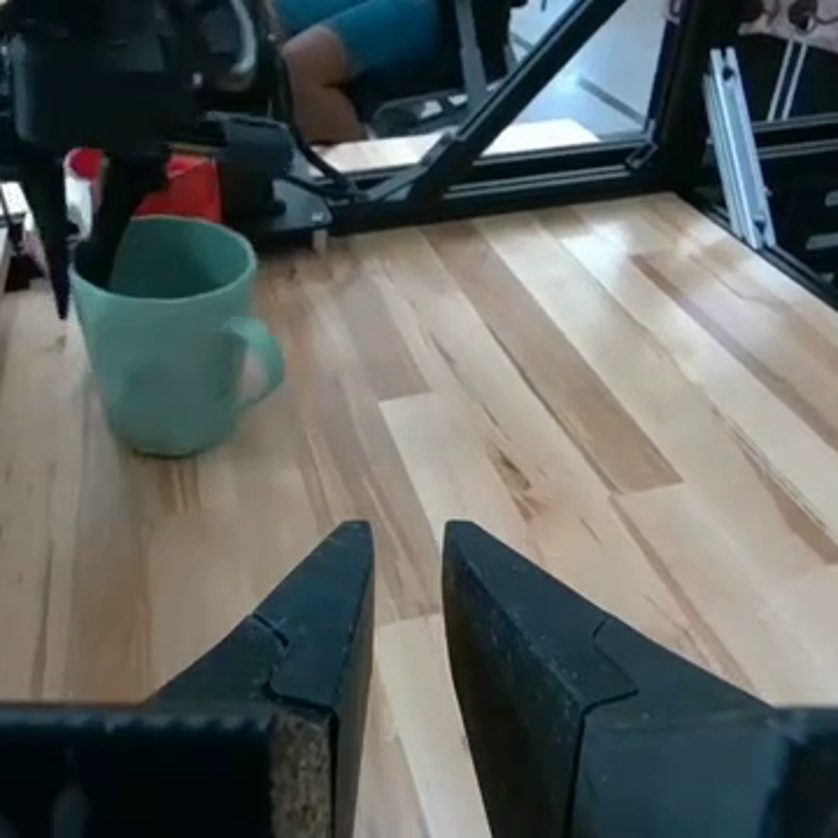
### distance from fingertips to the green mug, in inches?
10.3 in

